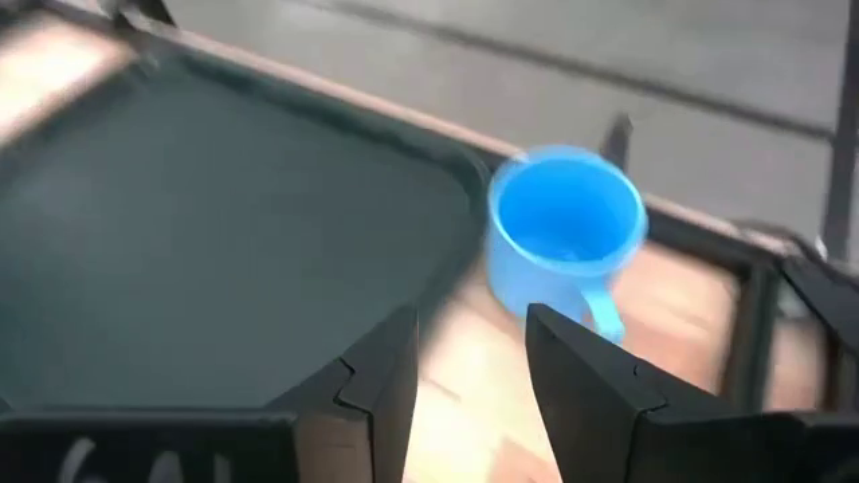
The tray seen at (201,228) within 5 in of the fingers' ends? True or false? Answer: False.
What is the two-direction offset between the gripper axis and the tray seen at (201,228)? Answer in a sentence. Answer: The alignment correction needed for the tray seen at (201,228) in the gripper frame is 0.202 m to the left and 0.058 m down.
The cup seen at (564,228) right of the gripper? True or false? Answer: True.
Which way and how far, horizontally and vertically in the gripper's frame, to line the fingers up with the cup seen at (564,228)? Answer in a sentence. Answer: The alignment correction needed for the cup seen at (564,228) in the tool frame is 0.085 m to the right and 0.045 m down.
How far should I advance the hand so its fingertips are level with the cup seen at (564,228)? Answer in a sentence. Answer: The axial distance from the jaws to the cup seen at (564,228) is 0.205 m.
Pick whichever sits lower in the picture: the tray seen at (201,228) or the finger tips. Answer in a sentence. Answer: In the picture, the finger tips appear lower than the tray seen at (201,228).
